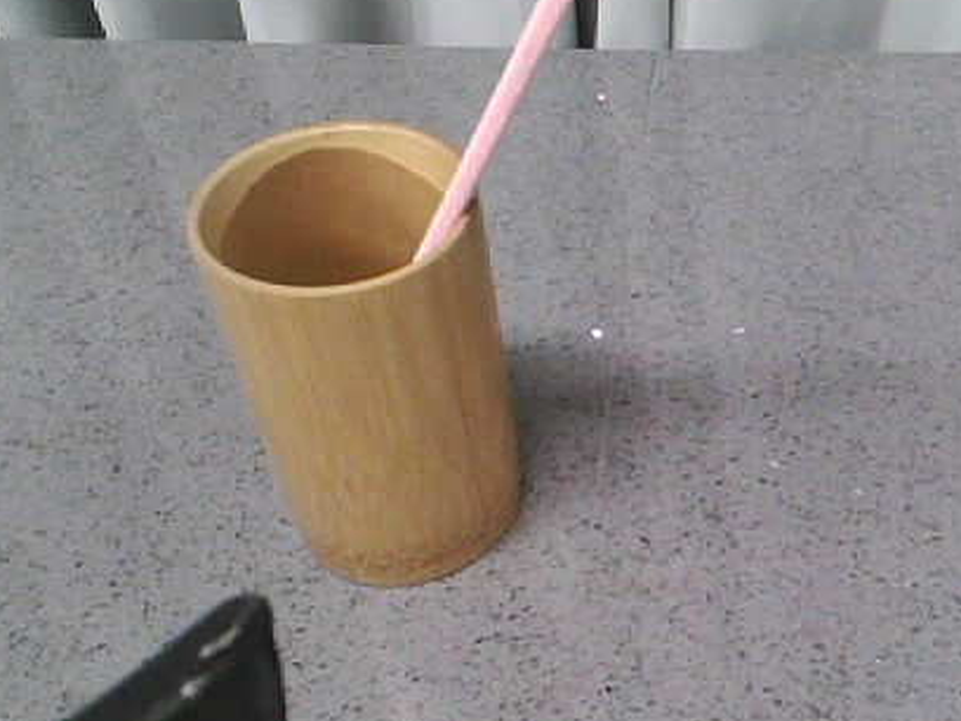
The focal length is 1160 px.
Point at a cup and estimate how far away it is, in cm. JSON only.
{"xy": [370, 354], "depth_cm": 30.8}
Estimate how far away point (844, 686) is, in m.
0.355
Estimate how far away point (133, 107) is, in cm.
60.8
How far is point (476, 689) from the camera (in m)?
0.356
